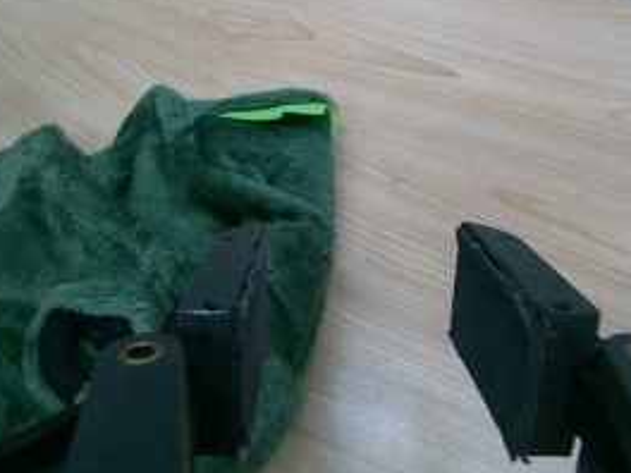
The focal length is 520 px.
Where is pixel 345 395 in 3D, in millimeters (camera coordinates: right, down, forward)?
(9, 48, 157)

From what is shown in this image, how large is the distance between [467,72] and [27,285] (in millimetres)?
190

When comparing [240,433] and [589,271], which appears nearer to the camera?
[240,433]

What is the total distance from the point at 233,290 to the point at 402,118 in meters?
0.156

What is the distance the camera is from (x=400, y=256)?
0.180m

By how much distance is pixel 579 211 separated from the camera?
181 mm

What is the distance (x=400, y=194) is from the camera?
0.634ft

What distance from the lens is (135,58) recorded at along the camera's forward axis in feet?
0.836

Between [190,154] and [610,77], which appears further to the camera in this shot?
[610,77]

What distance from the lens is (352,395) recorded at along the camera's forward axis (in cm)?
15.7

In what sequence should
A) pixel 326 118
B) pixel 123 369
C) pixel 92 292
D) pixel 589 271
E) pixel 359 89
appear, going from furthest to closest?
1. pixel 359 89
2. pixel 326 118
3. pixel 589 271
4. pixel 92 292
5. pixel 123 369

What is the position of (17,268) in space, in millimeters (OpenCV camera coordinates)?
(-99, 11, 172)

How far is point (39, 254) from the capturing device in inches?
6.96

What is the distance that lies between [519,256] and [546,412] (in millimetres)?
25

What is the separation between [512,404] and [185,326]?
5.0 centimetres

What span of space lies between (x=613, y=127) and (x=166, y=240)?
6.79 inches

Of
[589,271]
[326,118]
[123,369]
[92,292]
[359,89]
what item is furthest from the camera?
[359,89]

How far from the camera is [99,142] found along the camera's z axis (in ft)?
0.745

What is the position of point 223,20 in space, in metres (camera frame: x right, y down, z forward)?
(-0.047, -0.110, 0.263)

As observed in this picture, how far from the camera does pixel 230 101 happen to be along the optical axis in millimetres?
195

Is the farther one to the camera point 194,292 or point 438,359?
point 438,359

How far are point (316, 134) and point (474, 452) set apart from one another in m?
0.115

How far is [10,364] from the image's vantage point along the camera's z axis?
0.500 ft
